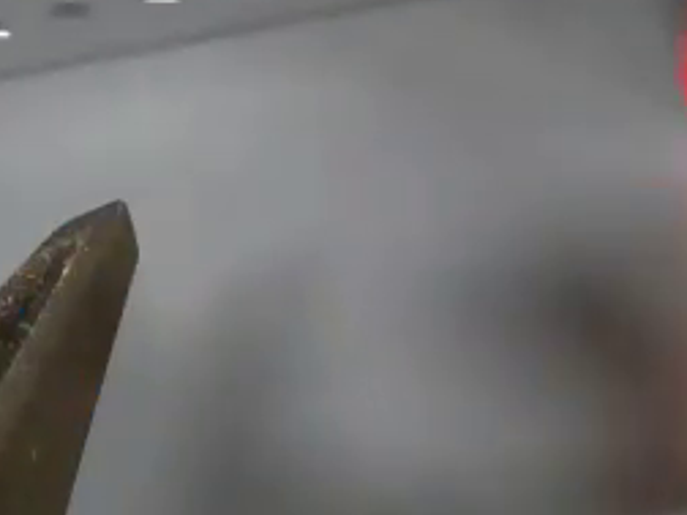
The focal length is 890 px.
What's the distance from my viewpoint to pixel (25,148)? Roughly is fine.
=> It's roughly 23 centimeters from the lens.
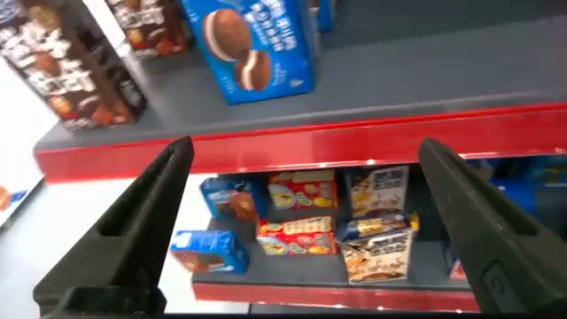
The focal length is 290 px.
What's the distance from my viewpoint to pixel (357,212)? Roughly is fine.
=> It's roughly 57 centimeters from the lens.
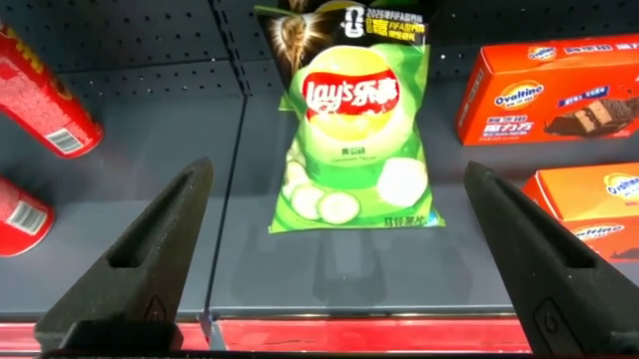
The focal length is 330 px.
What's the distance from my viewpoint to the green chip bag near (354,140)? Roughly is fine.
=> It's roughly 26 centimeters from the lens.
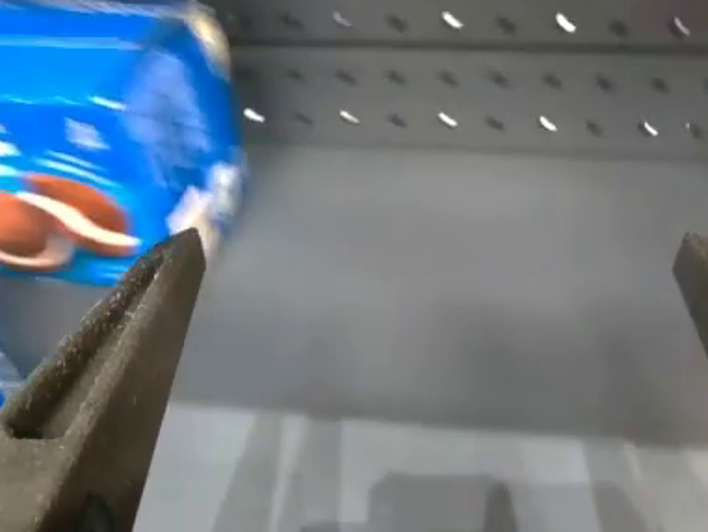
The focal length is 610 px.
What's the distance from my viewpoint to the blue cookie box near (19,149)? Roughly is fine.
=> It's roughly 21 centimeters from the lens.
